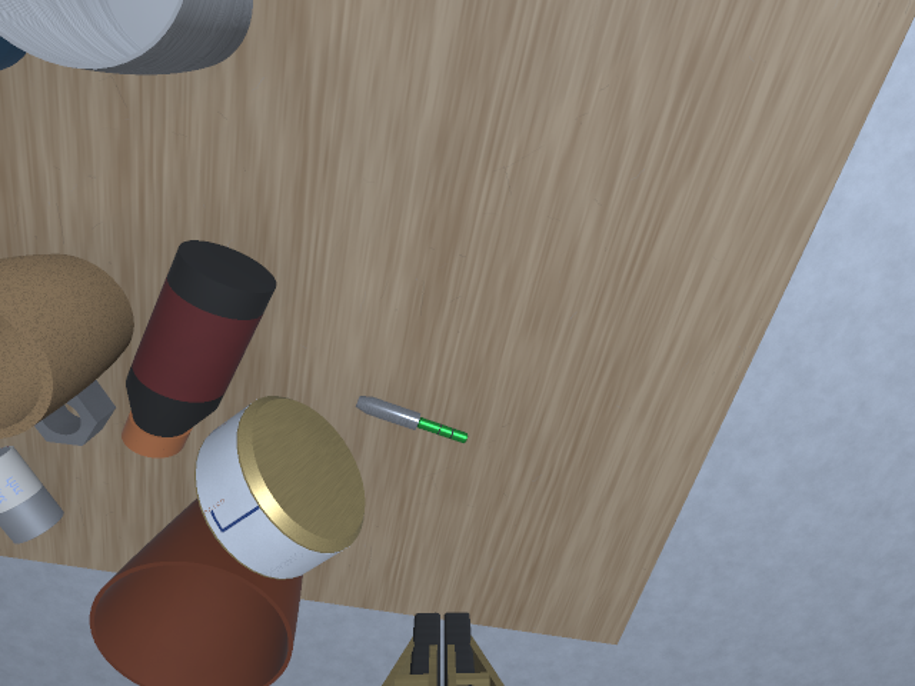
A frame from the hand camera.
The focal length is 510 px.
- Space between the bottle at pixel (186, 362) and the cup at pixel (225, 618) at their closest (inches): 1.2
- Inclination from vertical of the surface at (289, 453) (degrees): 0
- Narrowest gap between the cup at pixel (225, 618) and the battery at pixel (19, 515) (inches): 2.7
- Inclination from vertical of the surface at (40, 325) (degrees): 0
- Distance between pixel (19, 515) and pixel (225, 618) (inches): 5.0
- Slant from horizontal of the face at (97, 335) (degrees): 87
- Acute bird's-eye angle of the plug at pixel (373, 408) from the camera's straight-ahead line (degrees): 66
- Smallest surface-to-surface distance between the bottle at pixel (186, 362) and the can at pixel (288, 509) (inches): 0.3
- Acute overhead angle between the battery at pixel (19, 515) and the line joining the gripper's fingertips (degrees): 72
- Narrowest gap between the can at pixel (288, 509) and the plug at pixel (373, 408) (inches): 0.8
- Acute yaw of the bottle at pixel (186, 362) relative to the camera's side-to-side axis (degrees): 59
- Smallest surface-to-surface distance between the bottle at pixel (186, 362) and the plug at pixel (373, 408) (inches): 2.5
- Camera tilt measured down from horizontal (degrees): 68
